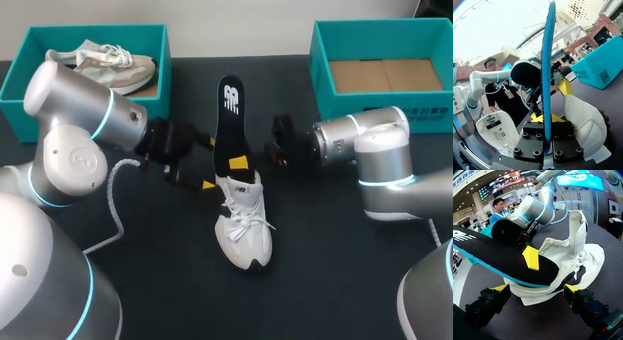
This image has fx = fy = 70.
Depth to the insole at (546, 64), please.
about 0.06 m

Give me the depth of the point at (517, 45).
about 6.51 m

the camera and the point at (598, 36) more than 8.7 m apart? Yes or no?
no

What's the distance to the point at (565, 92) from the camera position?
about 0.12 m

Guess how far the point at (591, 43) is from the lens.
about 4.26 m

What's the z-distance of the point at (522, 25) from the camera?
about 4.66 m

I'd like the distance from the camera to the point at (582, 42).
about 4.70 m

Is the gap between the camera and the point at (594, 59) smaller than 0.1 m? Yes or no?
no

